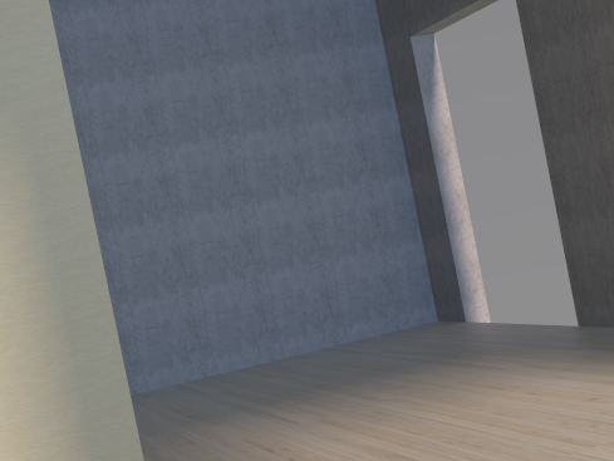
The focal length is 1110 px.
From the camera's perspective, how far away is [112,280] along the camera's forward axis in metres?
7.55

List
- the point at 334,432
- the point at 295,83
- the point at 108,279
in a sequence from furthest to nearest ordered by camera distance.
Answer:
the point at 295,83 → the point at 108,279 → the point at 334,432

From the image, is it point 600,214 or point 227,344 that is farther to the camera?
point 227,344

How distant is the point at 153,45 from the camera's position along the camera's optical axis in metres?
7.74

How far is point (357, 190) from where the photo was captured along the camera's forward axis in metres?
8.17

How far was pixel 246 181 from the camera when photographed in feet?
25.9

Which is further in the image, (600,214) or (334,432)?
(600,214)

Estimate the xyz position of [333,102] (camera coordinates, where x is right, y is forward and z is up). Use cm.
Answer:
(19, 816, 93)

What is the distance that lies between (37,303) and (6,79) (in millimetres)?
453

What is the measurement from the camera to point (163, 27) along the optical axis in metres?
7.77

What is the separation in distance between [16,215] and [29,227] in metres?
0.03

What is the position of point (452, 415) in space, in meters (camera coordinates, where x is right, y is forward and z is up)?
(0.61, 4.65, -0.78)

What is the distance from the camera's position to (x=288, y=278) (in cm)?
796

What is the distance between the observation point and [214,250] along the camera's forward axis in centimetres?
779

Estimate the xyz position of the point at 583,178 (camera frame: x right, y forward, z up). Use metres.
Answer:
(1.55, 6.23, 0.29)

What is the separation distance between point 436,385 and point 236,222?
2756mm

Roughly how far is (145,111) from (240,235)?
3.55 ft

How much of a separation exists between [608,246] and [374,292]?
2388 mm

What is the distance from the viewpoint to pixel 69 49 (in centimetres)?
755

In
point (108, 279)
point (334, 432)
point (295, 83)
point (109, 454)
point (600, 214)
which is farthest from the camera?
point (295, 83)

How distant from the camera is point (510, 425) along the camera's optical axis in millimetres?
4232

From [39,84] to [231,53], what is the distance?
573 cm

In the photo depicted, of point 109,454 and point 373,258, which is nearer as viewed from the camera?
point 109,454
